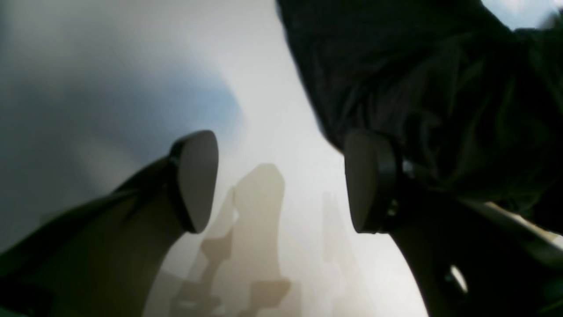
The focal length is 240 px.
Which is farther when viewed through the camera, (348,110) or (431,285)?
(348,110)

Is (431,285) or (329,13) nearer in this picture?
(431,285)

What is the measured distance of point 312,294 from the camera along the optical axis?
163mm

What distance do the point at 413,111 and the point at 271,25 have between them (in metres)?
0.127

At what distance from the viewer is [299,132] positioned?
0.172 metres

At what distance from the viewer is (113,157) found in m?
0.147

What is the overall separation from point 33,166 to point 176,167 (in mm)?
131

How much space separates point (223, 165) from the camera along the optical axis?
0.525 feet

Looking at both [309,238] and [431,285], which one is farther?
[309,238]

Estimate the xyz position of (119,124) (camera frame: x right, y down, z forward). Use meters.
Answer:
(-0.105, -0.023, 0.149)

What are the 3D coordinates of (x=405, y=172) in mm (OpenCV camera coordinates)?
(36, 4, 71)

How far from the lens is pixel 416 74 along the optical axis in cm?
18.8

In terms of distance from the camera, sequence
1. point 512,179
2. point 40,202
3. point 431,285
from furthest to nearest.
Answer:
point 512,179 → point 40,202 → point 431,285

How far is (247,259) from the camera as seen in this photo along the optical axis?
0.158 metres

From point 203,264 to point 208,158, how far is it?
0.090 metres

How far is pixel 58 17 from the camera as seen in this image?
146mm

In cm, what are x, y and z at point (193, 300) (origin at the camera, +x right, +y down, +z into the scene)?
(-6.0, 9.0, 15.2)

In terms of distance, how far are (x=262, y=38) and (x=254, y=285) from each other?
0.171 meters

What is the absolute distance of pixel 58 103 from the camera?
0.143m

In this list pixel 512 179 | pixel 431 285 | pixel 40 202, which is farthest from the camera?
pixel 512 179

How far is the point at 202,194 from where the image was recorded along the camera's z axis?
93 millimetres

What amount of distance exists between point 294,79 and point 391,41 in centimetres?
8.7

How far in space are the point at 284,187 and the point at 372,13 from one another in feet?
0.514
